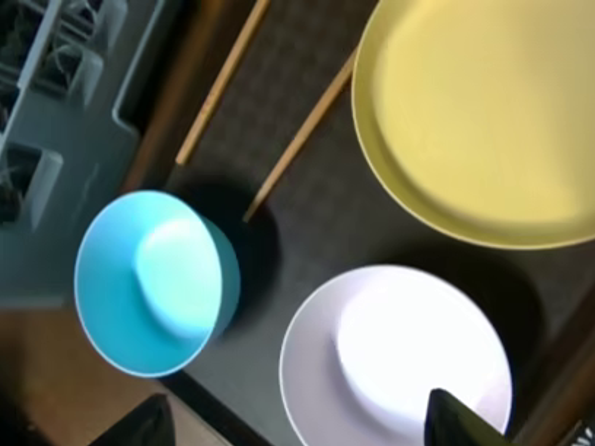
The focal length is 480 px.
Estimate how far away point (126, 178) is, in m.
0.372
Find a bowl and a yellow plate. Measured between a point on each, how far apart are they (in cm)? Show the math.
Bowl: pixel (156, 268), depth ≈ 35.4 cm
Yellow plate: pixel (546, 108), depth ≈ 25.7 cm
Difference in the image plane ≈ 25.6 cm
Depth difference = 35.4 - 25.7 = 9.7 cm
Total distance = √(difference in the image plane² + depth difference²) = √(25.6² + 9.7²) = 27.4 cm
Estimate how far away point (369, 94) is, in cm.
28.8
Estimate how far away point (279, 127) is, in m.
0.321
